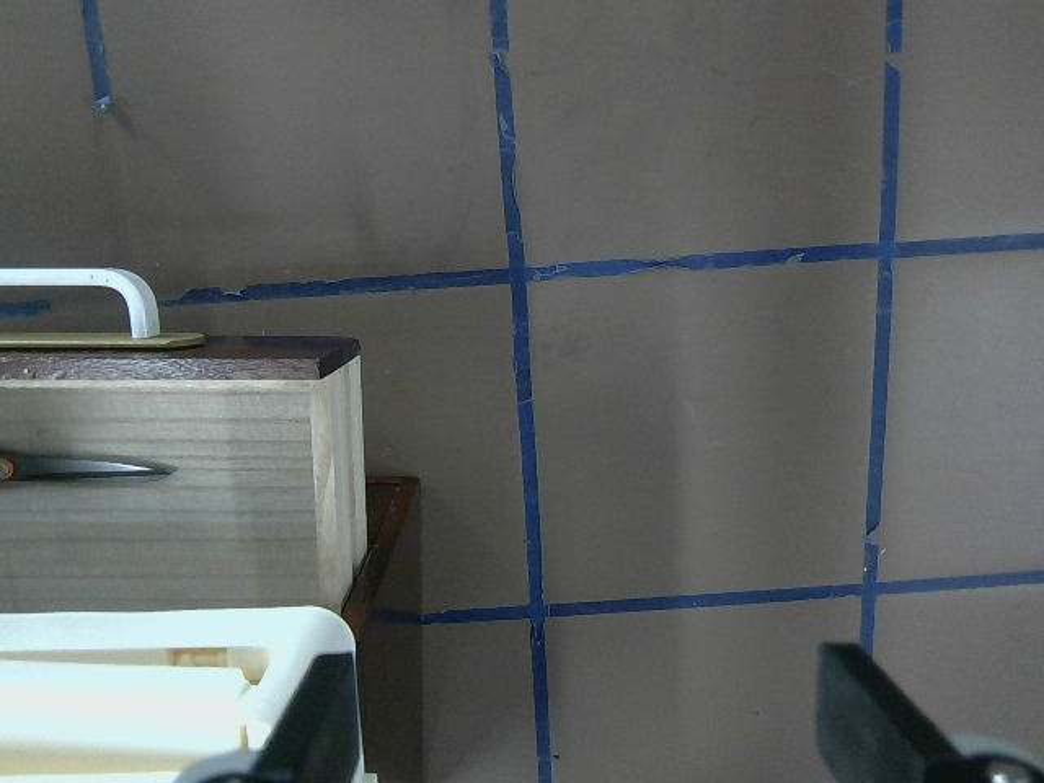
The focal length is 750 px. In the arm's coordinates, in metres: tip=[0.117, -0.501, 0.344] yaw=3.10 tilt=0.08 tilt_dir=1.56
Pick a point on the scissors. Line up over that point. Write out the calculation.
Scissors: at (17, 465)
Going straight down, the gripper lands at: (543, 388)
Offset right in the image ≈ -0.270 m
Offset up in the image ≈ -0.012 m
Image right, in the arm's axes = (cos(yaw), sin(yaw)) = (cos(3.10), sin(3.10)) = (-0.999, 0.042)
Image up, in the arm's axes = (-sin(yaw), cos(yaw)) = (-0.042, -0.999)
Move = offset right · image right + offset up · image up = -0.270 · (-0.999, 0.042) + (-0.012) · (-0.042, -0.999) = (0.270, 0.001) m
Target = tip + move = (0.117, -0.501) + (0.270, 0.001) = (0.387, -0.500) m
Distance to move = √(0.270² + 0.001²) = 0.270 m
Lined up before moving (within 0.02 m)? 0.270 ≥ 0.02, so no
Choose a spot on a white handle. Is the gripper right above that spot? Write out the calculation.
White handle: at (136, 292)
Going straight down, the gripper lands at: (543, 388)
Offset right in the image ≈ -0.181 m
Offset up in the image ≈ 0.075 m
Image right, in the arm's axes = (cos(yaw), sin(yaw)) = (cos(3.10), sin(3.10)) = (-0.999, 0.042)
Image up, in the arm's axes = (-sin(yaw), cos(yaw)) = (-0.042, -0.999)
Move = offset right · image right + offset up · image up = -0.181 · (-0.999, 0.042) + 0.075 · (-0.042, -0.999) = (0.178, -0.083) m
Target = tip + move = (0.117, -0.501) + (0.178, -0.083) = (0.295, -0.584) m
Distance to move = √(0.178² + (-0.083)²) = 0.196 m
Lined up (within 0.02 m)? 0.196 ≥ 0.02, so no
